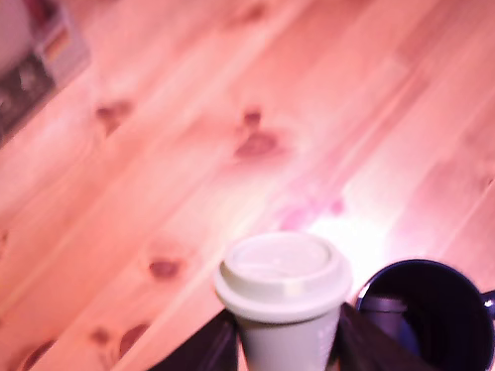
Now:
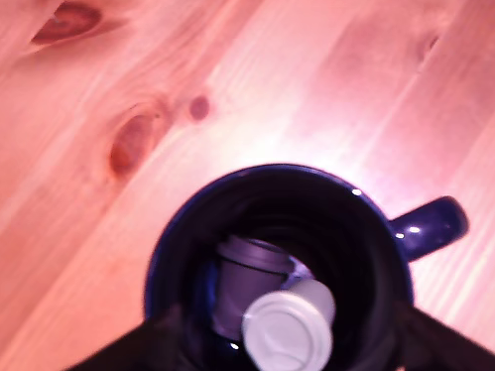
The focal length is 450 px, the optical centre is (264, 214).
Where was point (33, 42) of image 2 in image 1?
[233, 156]
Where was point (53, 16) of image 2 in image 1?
[246, 141]
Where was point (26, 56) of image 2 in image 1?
[228, 164]
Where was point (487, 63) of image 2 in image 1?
out of view
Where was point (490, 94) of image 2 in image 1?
out of view
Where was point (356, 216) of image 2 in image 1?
[460, 291]
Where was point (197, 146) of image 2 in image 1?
[335, 232]
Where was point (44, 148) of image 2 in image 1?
[237, 224]
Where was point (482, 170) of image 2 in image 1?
out of view
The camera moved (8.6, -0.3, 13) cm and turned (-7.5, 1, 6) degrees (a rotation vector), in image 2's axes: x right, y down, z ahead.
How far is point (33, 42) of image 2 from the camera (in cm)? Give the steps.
Match in image 1: (233, 156)
Lens distortion: small
Without the rotation = (233, 156) rotated by (7.5, -1, -6) degrees = (215, 99)
Disparity in x = 215 − 33 = 182 px
Pixels from centre = 215 − 264 = -49 px
Depth = (focal length × move right − pixels from centre × move ahead) ÷ disparity = (450 × 8.6 − (-49) × 13) ÷ 182 = (3870 − (-637)) ÷ 182 = 4507 ÷ 182 = 24.8 cm
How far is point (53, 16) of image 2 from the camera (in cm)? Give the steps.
Match in image 1: (246, 141)
Lens distortion: small
Without the rotation = (246, 141) rotated by (7.5, -1, -6) degrees = (227, 82)
Disparity in x = 227 − 53 = 174 px
Pixels from centre = 227 − 264 = -37 px
Depth = (focal length × move right − pixels from centre × move ahead) ÷ disparity = (450 × 8.6 − (-37) × 13) ÷ 174 = (3870 − (-481)) ÷ 174 = 4351 ÷ 174 = 25.0 cm
